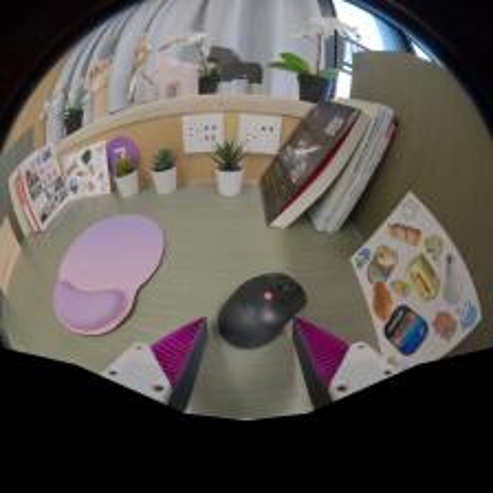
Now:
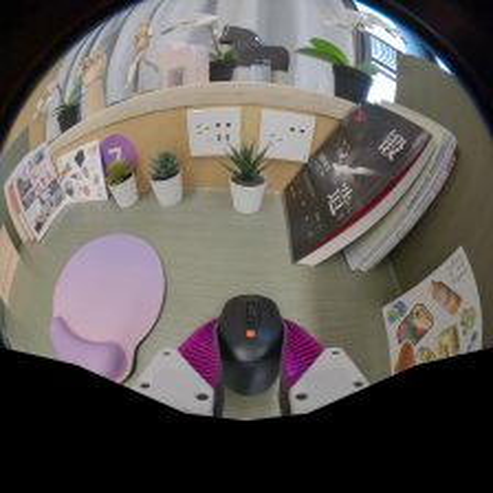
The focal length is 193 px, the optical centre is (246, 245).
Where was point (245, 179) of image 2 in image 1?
[227, 167]
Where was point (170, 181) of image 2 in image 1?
[168, 172]
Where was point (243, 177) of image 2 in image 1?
[225, 166]
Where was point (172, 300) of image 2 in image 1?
[170, 254]
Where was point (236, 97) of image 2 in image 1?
[220, 106]
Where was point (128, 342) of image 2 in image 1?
[129, 287]
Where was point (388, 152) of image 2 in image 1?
[331, 132]
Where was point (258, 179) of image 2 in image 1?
[237, 167]
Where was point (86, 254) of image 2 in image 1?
[94, 231]
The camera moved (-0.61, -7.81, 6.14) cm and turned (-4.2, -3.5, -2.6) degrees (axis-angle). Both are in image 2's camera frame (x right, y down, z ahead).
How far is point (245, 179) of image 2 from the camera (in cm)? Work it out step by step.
Same point in image 1: (227, 167)
Lens distortion: too large to triangulate
Depth by eye ≈ 29.9 cm
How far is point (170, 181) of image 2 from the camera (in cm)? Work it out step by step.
Same point in image 1: (168, 172)
Lens distortion: too large to triangulate
Depth by eye ≈ 29.5 cm
